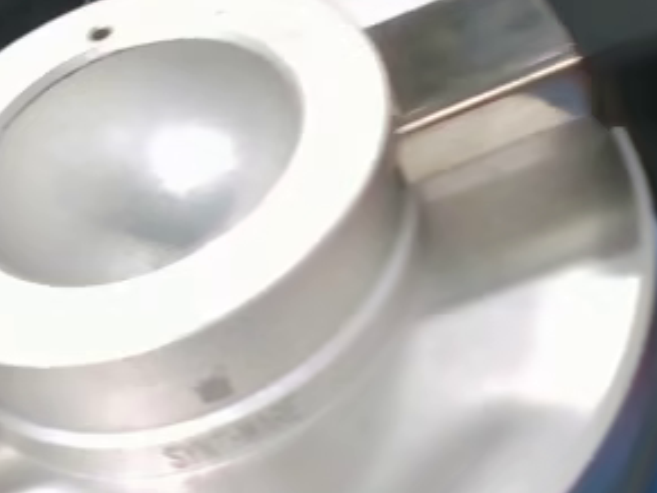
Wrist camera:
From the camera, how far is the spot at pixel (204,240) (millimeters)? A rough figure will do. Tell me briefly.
206 millimetres or so.
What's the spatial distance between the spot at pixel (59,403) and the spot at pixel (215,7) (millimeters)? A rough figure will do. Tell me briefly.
Just about 70 millimetres.
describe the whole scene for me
A silver round metal part fills most of the view, with a raised ring around a smooth, shiny centre and faint lettering low on its side. At the upper right, a straight-edged metal piece with a thin copper-coloured line along it meets the ring, above a wide reflective base. The image is blurry with strong glare, and the corners of the background are dark.
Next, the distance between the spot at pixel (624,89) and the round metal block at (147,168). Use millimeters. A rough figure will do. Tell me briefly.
Around 74 millimetres.
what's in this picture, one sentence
A blurry close-up of a shiny, silver round metal part with a smooth rounded centre inside a raised ring, sitting on a wider round base.
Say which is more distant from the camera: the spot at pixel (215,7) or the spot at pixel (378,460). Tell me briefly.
That would be the spot at pixel (215,7).
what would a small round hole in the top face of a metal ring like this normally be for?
Usually a screw or pin
